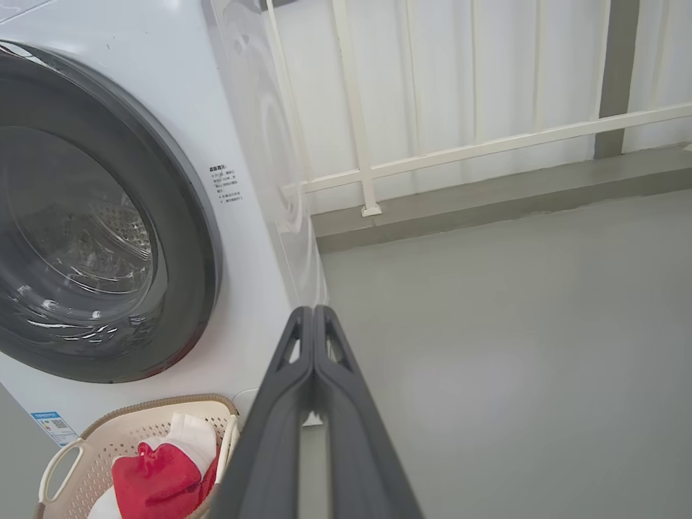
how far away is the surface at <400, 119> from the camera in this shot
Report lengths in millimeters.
~1409 millimeters.
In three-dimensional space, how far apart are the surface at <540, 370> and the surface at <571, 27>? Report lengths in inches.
~49.8 inches.
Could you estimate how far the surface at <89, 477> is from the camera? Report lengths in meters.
~0.521 meters.
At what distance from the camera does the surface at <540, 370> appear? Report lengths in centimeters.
~70.9 centimeters.
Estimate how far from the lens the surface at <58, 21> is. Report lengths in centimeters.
~35.2 centimeters.
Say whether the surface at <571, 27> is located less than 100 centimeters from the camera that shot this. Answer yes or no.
No.
